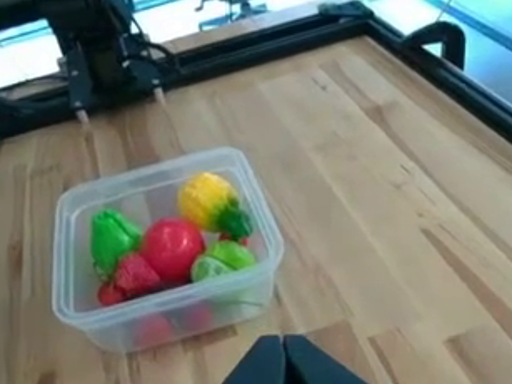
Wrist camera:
Would you mind estimating how wide the red tomato near (170,246) is? Something like 4.7 centimetres.
Along the viewing direction, how far away is the strawberry near (137,281)? It's roughly 43.5 centimetres from the lens.
I need the actual distance from the strawberry near (137,281) to the red tomato near (170,246), not the on-screen one. Straight line: 3.9 centimetres.
